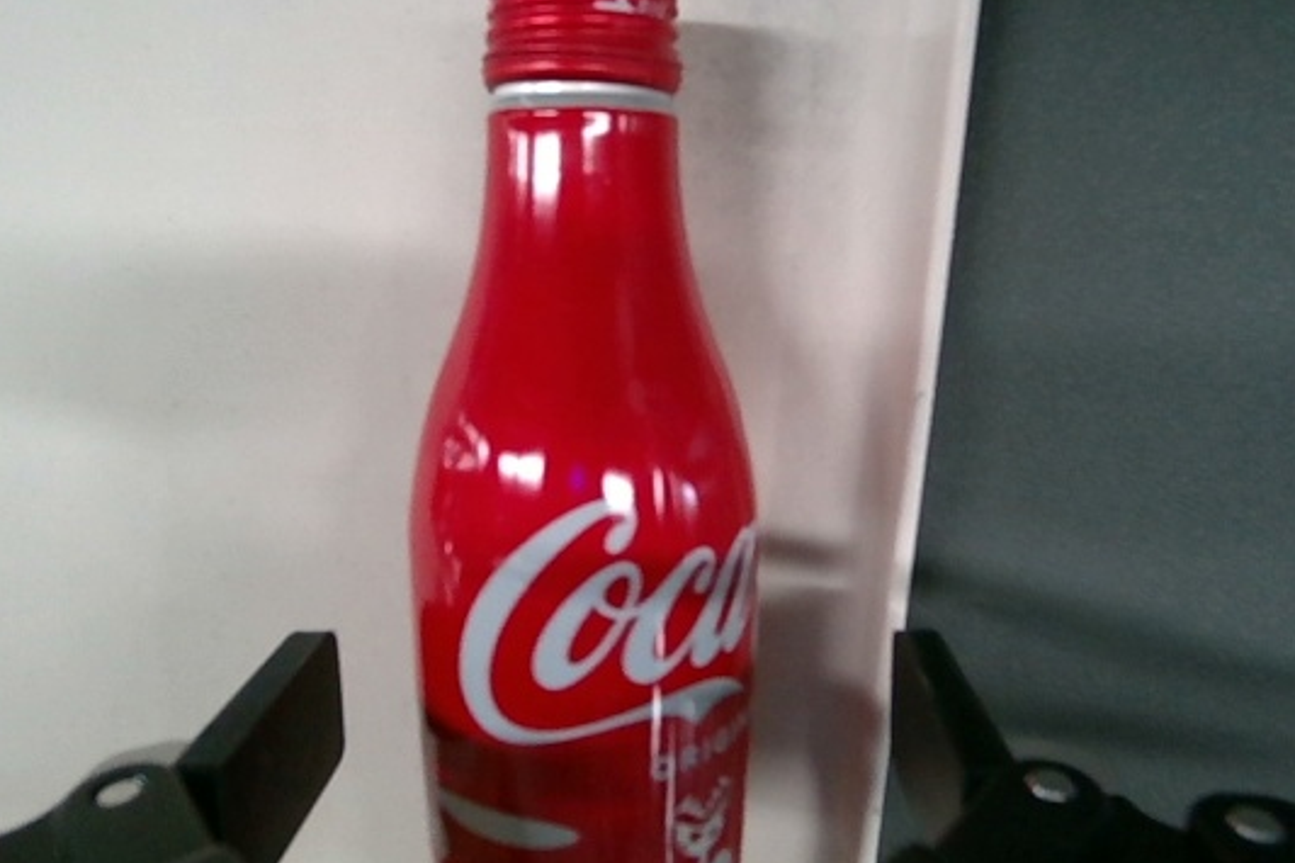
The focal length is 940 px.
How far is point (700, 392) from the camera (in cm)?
12.8
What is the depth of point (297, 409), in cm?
17.9
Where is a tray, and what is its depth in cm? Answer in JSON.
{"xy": [171, 108], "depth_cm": 17.6}
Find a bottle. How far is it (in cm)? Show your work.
Pixel: (594, 548)
Edges: (426, 426), (739, 426)
Size in the image = 739 - 426 = 313 px
Real size ≈ 4.3 cm
Distance = focal length · real size / size in the image = 940 · 4.3 / 313 = 12.9 cm
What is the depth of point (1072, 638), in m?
0.17
